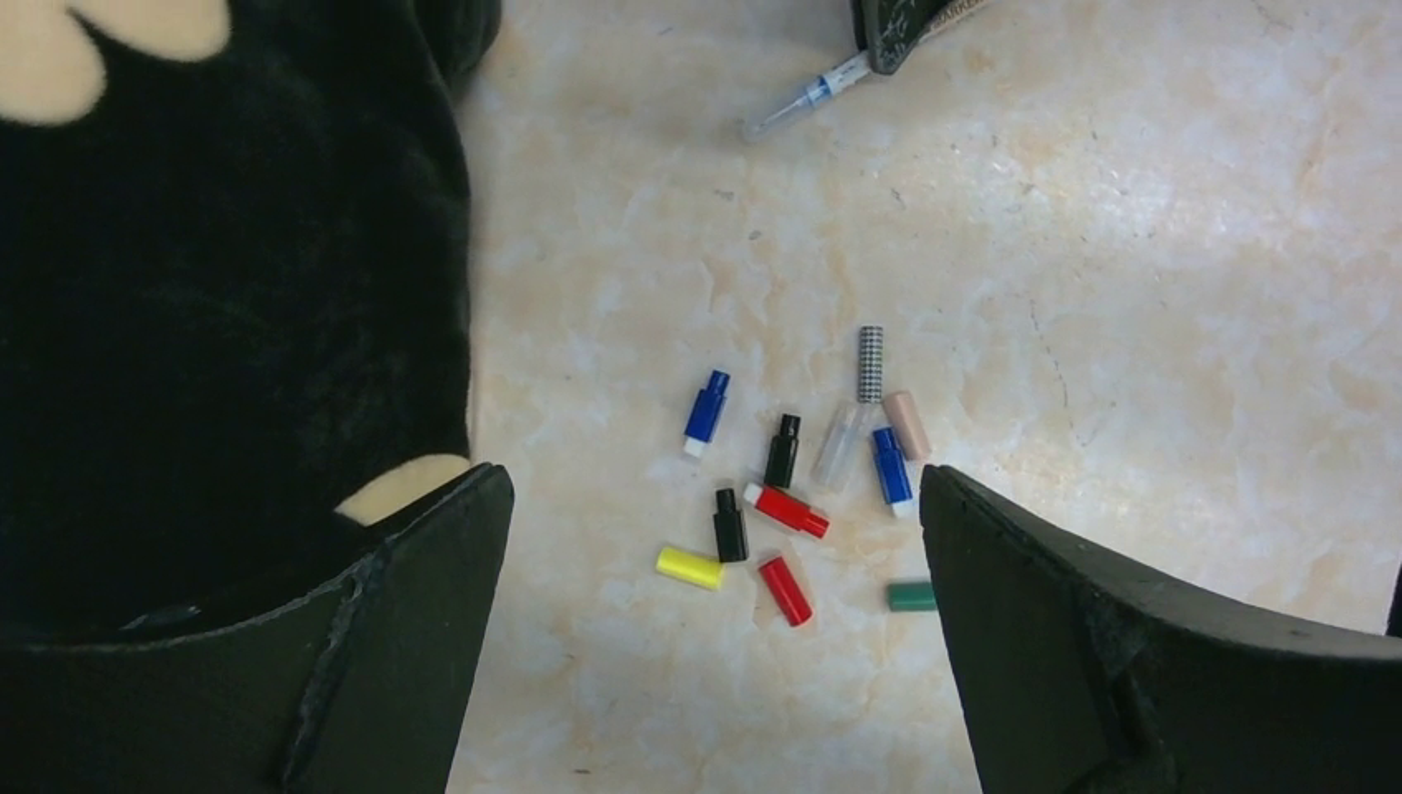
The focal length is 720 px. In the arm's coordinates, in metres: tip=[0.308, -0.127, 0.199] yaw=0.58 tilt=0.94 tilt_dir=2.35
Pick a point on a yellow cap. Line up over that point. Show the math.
Yellow cap: pixel (683, 566)
Where the gripper would land: (817, 457)
Gap right in the picture ≈ -0.061 m
Gap up in the picture ≈ -0.051 m
Picture right, in the arm's axes = (cos(yaw), sin(yaw)) = (cos(0.58), sin(0.58)) = (0.836, 0.548)
Picture up, in the arm's axes = (-sin(yaw), cos(yaw)) = (-0.548, 0.836)
Move = gap right × picture right + gap up × picture up = -0.061 × (0.836, 0.548) + (-0.051) × (-0.548, 0.836) = (-0.023, -0.076) m
New position = tip + move = (0.308, -0.127) + (-0.023, -0.076) = (0.285, -0.203) m
Distance to move = √((-0.023)² + (-0.076)²) = 0.079 m
Lined up already (within 0.02 m)? 0.079 ≥ 0.02, so no
